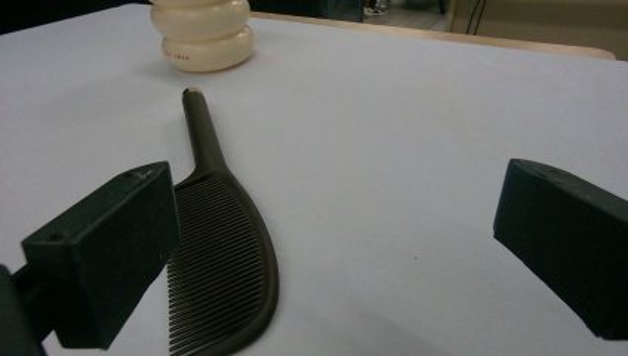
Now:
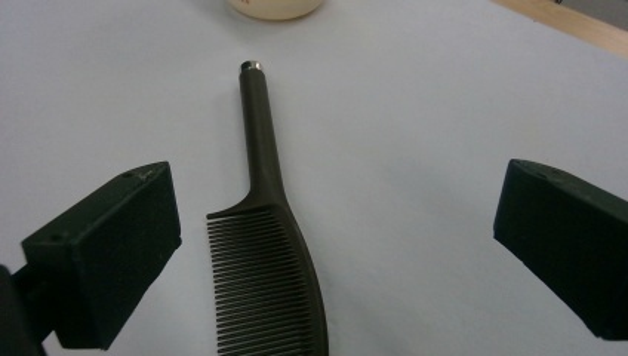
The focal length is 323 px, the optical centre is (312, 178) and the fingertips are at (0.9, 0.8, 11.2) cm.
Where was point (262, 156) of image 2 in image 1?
[204, 143]
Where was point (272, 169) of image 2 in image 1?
[213, 151]
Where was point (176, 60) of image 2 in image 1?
[128, 107]
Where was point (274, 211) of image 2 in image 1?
[218, 177]
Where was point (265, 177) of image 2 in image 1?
[206, 154]
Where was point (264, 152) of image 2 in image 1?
[205, 140]
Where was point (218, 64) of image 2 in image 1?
[164, 104]
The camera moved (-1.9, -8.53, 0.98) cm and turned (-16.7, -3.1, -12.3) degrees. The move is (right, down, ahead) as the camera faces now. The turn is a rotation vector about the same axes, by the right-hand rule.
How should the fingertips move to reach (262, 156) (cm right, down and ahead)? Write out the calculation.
Match in image 1: (204, 143)
Lens distortion: small
With the camera's turn undone = (204, 143) rotated by (16.7, 3.1, 12.3) degrees = (236, 21)
Shift in y = 21 - 156 = -135 px
Pixels from centre = 21 - 178 = -157 px
Depth = (focal length * move down - pixels from centre * move ahead) / shift = (323 * (-8.53) - (-157) * 0.98) / (-135) = (-2755.19 - (-153.86)) / (-135) = -2601.33 / (-135) = 19.3 cm
Right of the camera = (x - centre x) * depth / focal length = (262 - 312) * 19.3 / 323 = -3.0 cm
Down from the camera = (y - centre y) * depth / focal length = (156 - 178) * 19.3 / 323 = -1.3 cm
From the fingertips = (right, down, depth) - fingertips = (-3.0, -1.3, 19.3) - (0.9, 0.8, 11.2) = (-3.9, -2.1, 8.1) cm
Between the fingers? no
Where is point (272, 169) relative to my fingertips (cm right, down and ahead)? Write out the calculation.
Match in image 1: (213, 151)
Lens distortion: small
With the camera's turn undone = (213, 151) rotated by (16.7, 3.1, 12.3) degrees = (244, 32)
Shift in y = 32 - 169 = -137 px
Pixels from centre = 32 - 178 = -146 px
Depth = (focal length * move down - pixels from centre * move ahead) / shift = (323 * (-8.53) - (-146) * 0.98) / (-137) = (-2755.19 - (-143.08)) / (-137) = -2612.11 / (-137) = 19.1 cm
Right of the camera = (x - centre x) * depth / focal length = (272 - 312) * 19.1 / 323 = -2.4 cm
Down from the camera = (y - centre y) * depth / focal length = (169 - 178) * 19.1 / 323 = -0.5 cm
From the fingertips = (right, down, depth) - fingertips = (-2.4, -0.5, 19.1) - (0.9, 0.8, 11.2) = (-3.3, -1.3, 7.9) cm
Between the fingers? no
